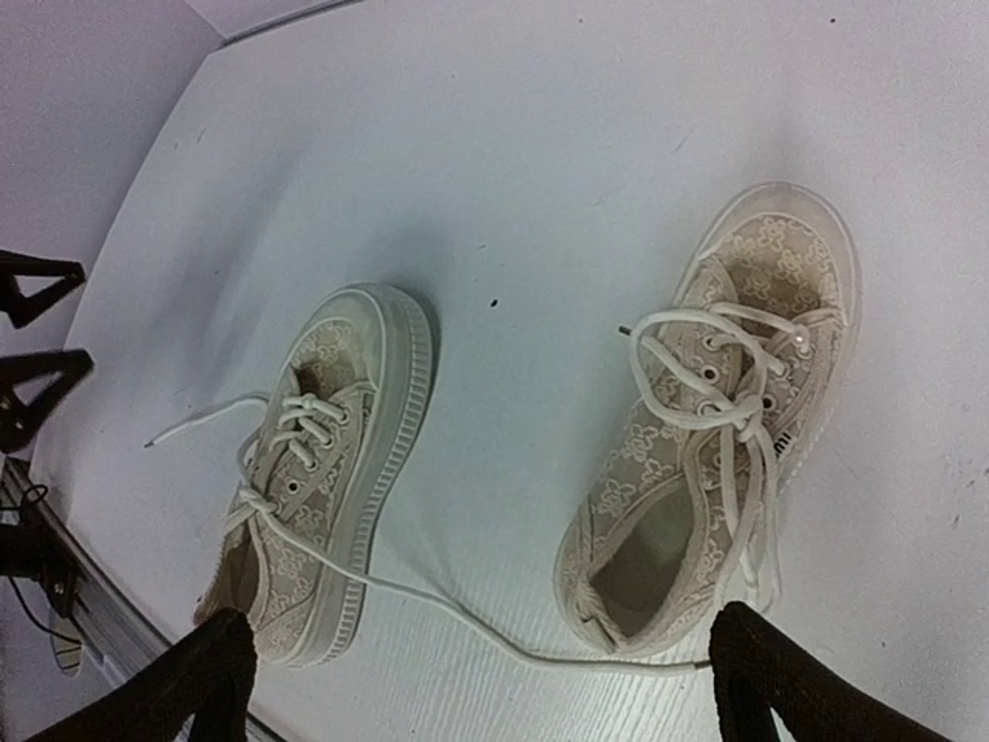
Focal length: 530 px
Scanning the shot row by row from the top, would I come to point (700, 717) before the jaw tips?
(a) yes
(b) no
b
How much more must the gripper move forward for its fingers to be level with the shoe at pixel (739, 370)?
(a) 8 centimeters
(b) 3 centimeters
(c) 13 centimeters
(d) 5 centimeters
c
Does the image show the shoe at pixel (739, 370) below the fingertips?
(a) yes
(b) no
b
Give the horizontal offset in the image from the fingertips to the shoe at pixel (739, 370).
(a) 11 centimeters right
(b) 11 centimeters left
a
